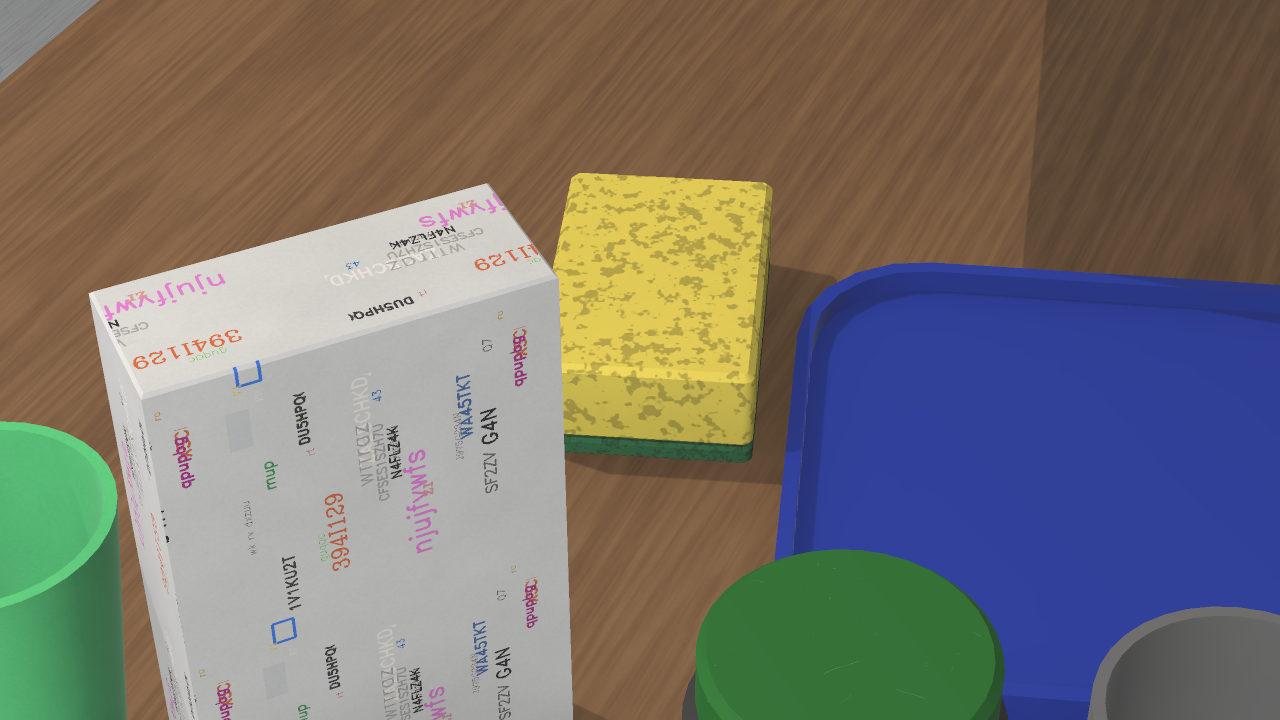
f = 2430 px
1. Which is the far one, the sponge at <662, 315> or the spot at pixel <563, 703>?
Farther: the sponge at <662, 315>
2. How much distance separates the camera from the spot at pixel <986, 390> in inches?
Depth: 28.9 inches.
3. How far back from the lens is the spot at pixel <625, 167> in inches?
It's about 32.8 inches away.
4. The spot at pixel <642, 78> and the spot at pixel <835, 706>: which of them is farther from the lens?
The spot at pixel <642, 78> is further.
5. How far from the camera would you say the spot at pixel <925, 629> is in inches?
The spot at pixel <925, 629> sits about 18.5 inches away.
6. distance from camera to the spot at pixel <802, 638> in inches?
It's roughly 18.4 inches from the lens.
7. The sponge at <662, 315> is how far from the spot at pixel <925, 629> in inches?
Approximately 10.2 inches.
